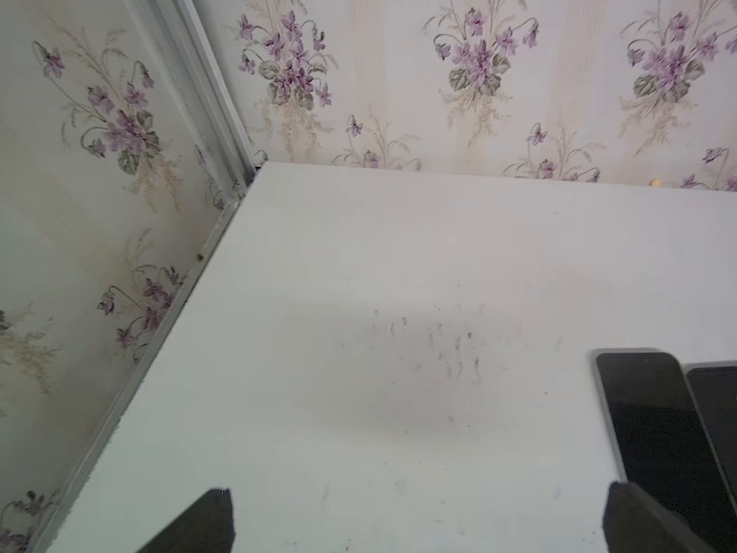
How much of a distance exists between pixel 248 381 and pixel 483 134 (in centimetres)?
38.1

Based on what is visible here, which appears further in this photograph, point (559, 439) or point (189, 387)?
point (189, 387)

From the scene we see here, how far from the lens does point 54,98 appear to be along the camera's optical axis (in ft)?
1.19

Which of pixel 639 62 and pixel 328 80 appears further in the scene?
pixel 328 80

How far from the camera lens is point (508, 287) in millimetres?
374

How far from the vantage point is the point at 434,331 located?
356 mm

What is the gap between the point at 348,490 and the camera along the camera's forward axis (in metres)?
0.29

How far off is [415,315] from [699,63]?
40.3 cm

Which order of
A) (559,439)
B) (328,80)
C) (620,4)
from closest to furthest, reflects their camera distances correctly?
(559,439) < (620,4) < (328,80)

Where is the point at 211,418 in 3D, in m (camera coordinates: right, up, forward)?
(-0.128, -0.112, 0.340)

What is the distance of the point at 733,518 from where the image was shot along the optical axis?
0.734 ft

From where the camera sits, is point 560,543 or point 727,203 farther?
point 727,203

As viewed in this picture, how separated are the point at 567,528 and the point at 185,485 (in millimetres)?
283

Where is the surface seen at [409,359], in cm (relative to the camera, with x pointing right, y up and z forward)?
(3.9, -7.1, 34.3)

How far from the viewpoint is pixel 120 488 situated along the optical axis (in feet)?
1.04

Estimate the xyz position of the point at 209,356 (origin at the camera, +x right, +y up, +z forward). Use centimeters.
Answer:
(-14.3, -7.0, 37.7)

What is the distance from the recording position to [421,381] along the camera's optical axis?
1.076ft

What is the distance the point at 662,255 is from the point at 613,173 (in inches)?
5.61

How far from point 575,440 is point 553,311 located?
0.380ft

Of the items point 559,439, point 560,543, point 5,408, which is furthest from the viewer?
point 5,408

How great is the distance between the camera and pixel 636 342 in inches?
12.46

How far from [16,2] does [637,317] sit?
563 millimetres

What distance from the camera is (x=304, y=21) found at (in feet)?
1.51
